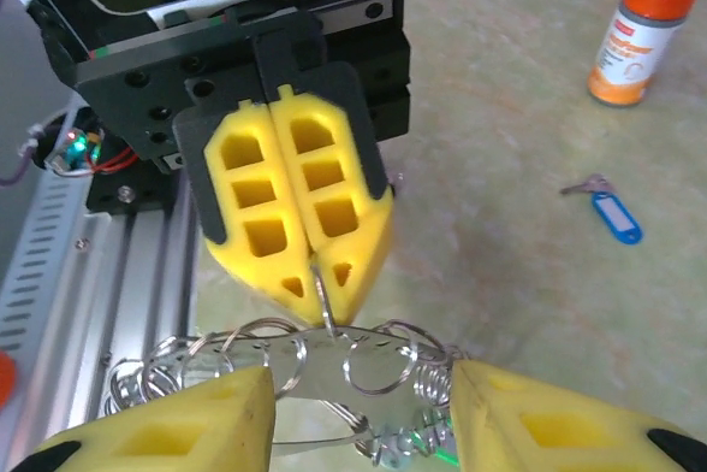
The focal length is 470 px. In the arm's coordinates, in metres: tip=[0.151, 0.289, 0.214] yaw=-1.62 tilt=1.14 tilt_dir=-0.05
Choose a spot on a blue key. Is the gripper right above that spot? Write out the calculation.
Blue key: at (616, 217)
Spot straight below the gripper: below the image
Error right in the image ~ 0.195 m
Error up in the image ~ 0.187 m
Image right, in the arm's axes = (cos(yaw), sin(yaw)) = (cos(-1.62), sin(-1.62)) = (-0.049, -0.999)
Image up, in the arm's axes = (-sin(yaw), cos(yaw)) = (0.999, -0.049)
Move = error right * image right + error up * image up = 0.195 * (-0.049, -0.999) + 0.187 * (0.999, -0.049) = (0.177, -0.204) m
Target = tip + move = (0.151, 0.289) + (0.177, -0.204) = (0.328, 0.085) m
Length of the move = sqrt(0.177**2 + (-0.204)**2) = 0.270 m
Lined up (within 0.02 m)? 0.270 >= 0.02, so no
